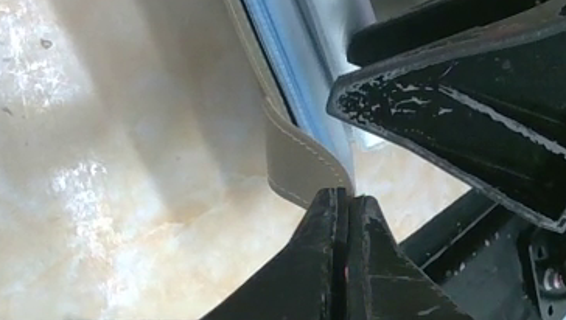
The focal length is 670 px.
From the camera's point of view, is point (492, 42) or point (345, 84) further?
point (345, 84)

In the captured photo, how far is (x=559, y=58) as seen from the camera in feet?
0.57

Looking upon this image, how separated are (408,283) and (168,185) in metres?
0.15

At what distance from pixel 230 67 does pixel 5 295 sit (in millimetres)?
105

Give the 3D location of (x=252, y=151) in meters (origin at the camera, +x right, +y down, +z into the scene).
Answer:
(-0.011, -0.004, 0.257)

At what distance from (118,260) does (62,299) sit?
0.068 ft

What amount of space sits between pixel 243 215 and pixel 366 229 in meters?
0.14

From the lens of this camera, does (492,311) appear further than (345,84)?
Yes

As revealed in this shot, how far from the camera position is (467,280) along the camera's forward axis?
35.6cm

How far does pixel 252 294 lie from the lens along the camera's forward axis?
0.298 ft

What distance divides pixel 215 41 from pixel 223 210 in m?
0.06

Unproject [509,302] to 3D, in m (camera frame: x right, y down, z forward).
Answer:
(0.132, 0.083, 0.385)

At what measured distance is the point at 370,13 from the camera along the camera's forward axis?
0.25m

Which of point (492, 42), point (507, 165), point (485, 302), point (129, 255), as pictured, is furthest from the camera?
point (485, 302)

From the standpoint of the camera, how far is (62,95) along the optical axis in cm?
20.8

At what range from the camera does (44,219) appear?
20.8 cm

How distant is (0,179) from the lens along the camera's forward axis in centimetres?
19.9

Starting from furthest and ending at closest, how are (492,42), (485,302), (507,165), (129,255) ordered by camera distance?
(485,302) → (129,255) → (507,165) → (492,42)

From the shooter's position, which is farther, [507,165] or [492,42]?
[507,165]

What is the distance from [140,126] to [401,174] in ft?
0.45

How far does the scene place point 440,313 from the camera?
0.265 feet

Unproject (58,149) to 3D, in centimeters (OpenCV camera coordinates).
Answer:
(-6.7, -0.3, 20.9)

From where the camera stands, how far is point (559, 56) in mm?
173
